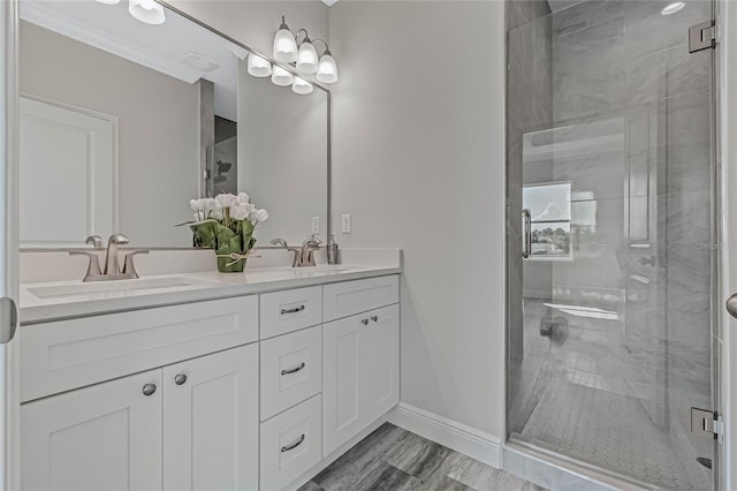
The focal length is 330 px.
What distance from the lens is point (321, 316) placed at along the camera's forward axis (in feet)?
4.57

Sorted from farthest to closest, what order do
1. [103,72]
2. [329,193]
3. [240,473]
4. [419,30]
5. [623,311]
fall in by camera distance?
[329,193] → [419,30] → [623,311] → [103,72] → [240,473]

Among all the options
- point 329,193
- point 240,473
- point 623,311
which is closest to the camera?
point 240,473

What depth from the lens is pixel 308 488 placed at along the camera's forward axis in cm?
138

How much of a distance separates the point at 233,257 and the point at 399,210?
2.97 ft

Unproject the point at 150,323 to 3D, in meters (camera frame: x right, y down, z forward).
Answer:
(-0.58, 0.21, 0.88)

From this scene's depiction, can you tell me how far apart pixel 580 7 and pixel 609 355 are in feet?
6.02

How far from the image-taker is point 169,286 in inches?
49.6

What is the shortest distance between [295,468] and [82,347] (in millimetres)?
875

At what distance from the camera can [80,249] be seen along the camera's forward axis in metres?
1.21

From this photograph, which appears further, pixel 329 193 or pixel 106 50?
pixel 329 193

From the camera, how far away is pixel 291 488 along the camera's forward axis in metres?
1.32

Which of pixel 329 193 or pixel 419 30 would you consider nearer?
pixel 419 30

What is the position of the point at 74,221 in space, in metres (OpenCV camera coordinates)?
(-1.07, -0.09, 1.21)

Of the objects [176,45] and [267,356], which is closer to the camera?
[267,356]

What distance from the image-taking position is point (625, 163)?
150 centimetres

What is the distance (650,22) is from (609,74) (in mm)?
271

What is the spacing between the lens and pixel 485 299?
1591 millimetres

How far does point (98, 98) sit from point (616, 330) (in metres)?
2.40

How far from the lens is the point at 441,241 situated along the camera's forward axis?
1.72 meters

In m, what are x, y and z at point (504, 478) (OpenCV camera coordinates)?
(0.60, 1.02, 1.45)

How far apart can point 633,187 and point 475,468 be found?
1.46m

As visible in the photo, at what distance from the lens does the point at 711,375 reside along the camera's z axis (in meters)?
1.23
